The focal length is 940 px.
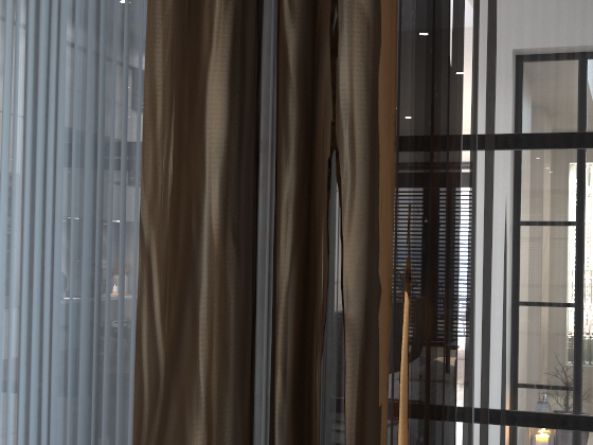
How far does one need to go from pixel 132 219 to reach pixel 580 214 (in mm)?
817

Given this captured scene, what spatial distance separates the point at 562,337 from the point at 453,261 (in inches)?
13.0

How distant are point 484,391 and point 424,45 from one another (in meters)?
0.57

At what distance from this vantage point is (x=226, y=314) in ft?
5.06

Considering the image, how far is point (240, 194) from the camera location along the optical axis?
1.56 metres

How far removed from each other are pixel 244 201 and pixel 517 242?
0.53 meters

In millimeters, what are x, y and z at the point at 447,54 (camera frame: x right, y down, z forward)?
(248, -275, 1542)

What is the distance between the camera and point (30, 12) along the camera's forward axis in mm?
1788

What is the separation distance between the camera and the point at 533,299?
1.72 metres

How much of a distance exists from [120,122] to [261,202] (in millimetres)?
318

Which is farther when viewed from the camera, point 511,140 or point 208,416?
point 511,140

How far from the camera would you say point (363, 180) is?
4.97 ft

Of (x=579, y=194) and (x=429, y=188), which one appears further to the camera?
(x=579, y=194)

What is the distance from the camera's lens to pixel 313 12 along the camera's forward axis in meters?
1.57

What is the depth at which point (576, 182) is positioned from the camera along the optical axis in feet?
5.58

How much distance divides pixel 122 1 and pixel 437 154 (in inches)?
25.9

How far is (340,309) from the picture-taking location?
1.56 meters

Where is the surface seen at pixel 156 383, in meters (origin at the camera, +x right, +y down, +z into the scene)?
(-0.23, 0.26, 1.51)

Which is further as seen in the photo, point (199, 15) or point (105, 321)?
point (105, 321)

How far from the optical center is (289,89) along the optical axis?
1572 mm

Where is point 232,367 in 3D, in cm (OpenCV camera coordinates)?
(-11, 24, 154)
